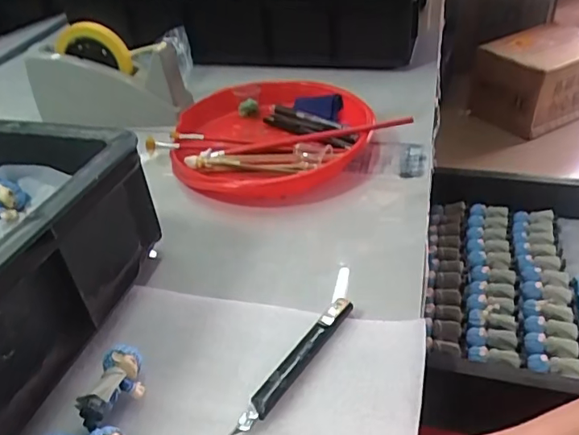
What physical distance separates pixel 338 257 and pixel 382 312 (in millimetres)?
77

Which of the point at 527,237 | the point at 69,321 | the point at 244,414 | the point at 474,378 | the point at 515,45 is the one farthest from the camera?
the point at 515,45

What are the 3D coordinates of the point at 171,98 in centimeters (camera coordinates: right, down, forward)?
(-15.7, -15.8, 71.5)

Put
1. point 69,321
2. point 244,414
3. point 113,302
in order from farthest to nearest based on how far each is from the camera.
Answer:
1. point 113,302
2. point 69,321
3. point 244,414

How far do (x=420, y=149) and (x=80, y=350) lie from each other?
1.444 ft

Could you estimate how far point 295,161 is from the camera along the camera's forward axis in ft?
2.007

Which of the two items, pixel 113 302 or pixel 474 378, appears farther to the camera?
pixel 474 378

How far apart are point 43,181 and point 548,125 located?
226.6cm

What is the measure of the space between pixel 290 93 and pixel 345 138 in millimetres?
156

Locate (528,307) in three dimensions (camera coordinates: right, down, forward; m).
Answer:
(0.301, 0.113, 0.678)

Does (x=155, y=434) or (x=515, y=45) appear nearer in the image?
(x=155, y=434)

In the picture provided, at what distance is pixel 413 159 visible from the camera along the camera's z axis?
0.632 m

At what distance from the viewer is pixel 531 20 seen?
255.3 cm

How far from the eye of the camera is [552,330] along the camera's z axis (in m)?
0.643

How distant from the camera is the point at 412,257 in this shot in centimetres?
49.8

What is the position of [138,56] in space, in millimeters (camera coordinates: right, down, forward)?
(-223, -237, 790)

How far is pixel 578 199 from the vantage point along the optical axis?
861 millimetres

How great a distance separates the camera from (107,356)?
0.385 meters

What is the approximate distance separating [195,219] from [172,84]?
239mm

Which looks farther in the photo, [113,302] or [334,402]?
[113,302]

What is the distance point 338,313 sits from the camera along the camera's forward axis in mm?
424

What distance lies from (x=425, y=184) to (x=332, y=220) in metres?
0.121

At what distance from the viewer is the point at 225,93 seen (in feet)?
2.364
